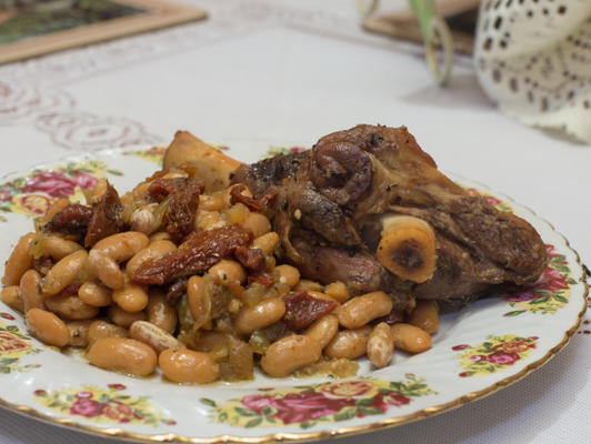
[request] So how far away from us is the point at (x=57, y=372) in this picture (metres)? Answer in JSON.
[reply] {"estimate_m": 0.381}
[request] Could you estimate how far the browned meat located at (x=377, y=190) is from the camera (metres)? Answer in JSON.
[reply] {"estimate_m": 0.433}
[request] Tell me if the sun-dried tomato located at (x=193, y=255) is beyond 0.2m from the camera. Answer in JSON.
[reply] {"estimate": true}
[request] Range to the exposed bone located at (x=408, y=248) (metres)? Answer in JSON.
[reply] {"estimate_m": 0.418}
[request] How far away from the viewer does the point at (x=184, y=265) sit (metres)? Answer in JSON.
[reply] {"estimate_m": 0.420}
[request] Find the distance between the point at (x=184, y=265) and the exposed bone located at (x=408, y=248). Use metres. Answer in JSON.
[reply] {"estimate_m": 0.088}
